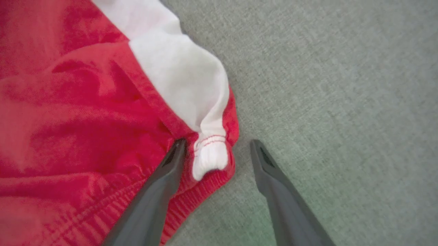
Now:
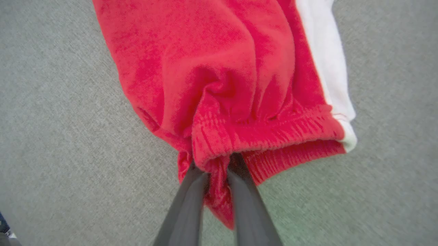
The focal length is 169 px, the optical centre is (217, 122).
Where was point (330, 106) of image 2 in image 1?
moved
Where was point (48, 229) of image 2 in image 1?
out of view
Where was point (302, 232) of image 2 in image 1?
out of view
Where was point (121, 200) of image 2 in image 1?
out of view
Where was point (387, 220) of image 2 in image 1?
out of view
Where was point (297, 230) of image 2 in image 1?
out of view
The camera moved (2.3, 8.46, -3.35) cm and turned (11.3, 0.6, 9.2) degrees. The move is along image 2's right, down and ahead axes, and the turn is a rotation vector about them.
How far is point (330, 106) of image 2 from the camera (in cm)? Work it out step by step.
Same point in image 1: it moved, so can't triangulate
Depth ~ 9.7 cm
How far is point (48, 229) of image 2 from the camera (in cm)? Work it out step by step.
Same point in image 1: out of view, so can't triangulate
Depth ~ 12.0 cm
